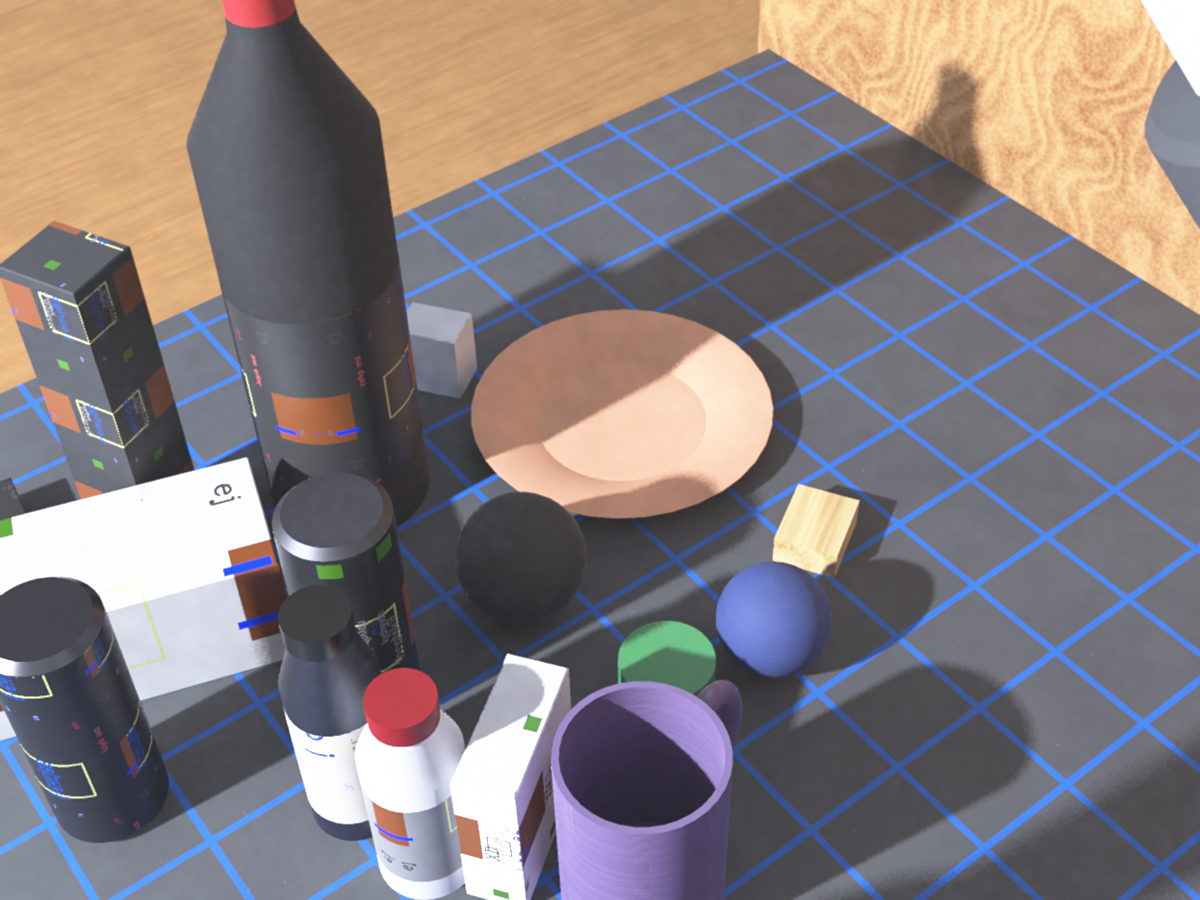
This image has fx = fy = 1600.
Say how far the block at [442, 349] is from the can at [78, 710].
Answer:
The real-world distance between the block at [442, 349] and the can at [78, 710] is approximately 327 millimeters.
Say how far the surface at [599, 152] is from the bottle at [327, 703].
Answer:
The real-world distance between the surface at [599, 152] and the bottle at [327, 703] is approximately 563 millimeters.
Say how far the surface at [221, 666] is from the surface at [70, 561].
Answer:
The real-world distance between the surface at [221, 666] and the surface at [70, 561] is approximately 90 millimeters.
Say how far the surface at [642, 853] is from the surface at [256, 523].
Answer:
The real-world distance between the surface at [642, 853] and the surface at [256, 523] is approximately 270 millimeters.
Say how far the surface at [1103, 888] is from the surface at [608, 711].
Answer:
The real-world distance between the surface at [1103, 888] and the surface at [608, 711] is approximately 239 millimeters.
